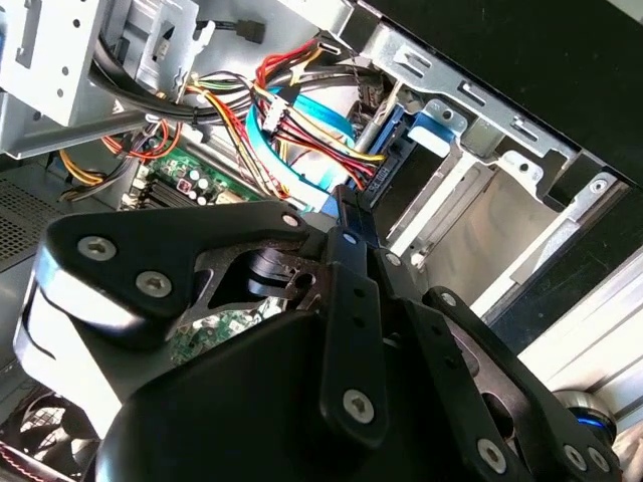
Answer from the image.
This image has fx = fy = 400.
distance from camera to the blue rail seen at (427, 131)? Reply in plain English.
The range from the camera to the blue rail seen at (427, 131) is 14.9 cm.

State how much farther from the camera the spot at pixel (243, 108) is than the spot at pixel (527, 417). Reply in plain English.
Along the viewing axis, the spot at pixel (243, 108) lies beyond the spot at pixel (527, 417) by 16.9 cm.

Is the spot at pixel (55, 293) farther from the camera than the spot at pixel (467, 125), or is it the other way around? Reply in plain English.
Checking the spot at pixel (55, 293) against the spot at pixel (467, 125), the farther from the camera turns out to be the spot at pixel (467, 125).

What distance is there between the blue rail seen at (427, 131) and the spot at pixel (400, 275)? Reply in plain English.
distance from the blue rail seen at (427, 131) to the spot at pixel (400, 275) is roughly 6.0 cm

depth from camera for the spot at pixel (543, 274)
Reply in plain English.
The photo places the spot at pixel (543, 274) at a depth of 15.3 cm.

